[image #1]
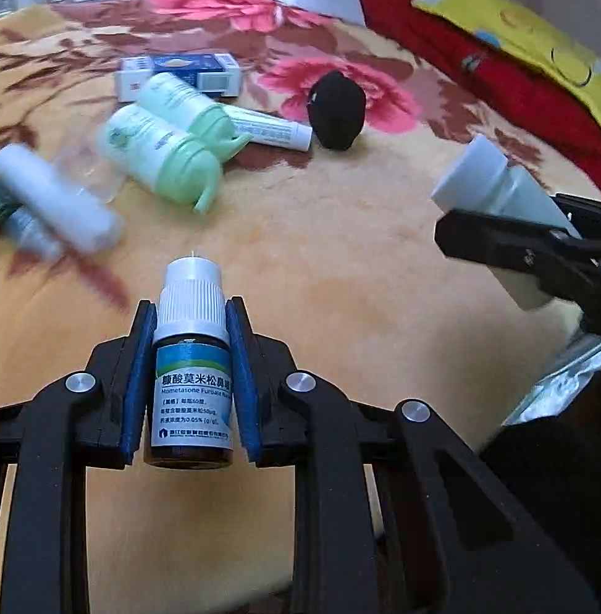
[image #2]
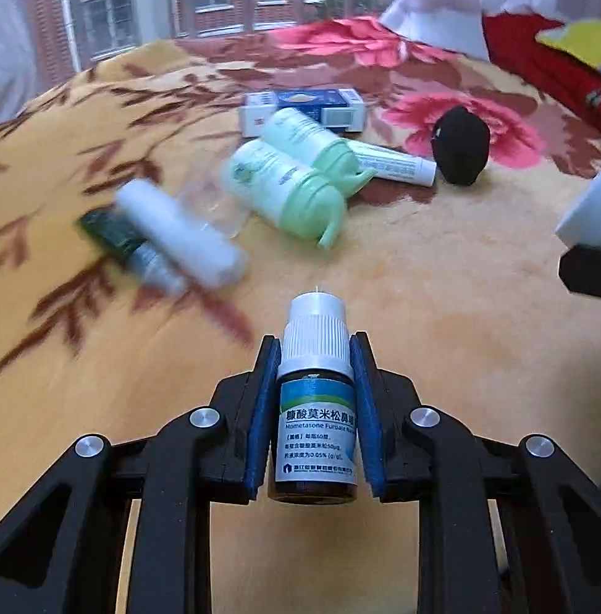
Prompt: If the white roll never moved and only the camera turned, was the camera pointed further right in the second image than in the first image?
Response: no

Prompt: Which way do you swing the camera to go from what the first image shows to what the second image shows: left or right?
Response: left

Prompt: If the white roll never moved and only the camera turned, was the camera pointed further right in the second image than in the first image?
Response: no

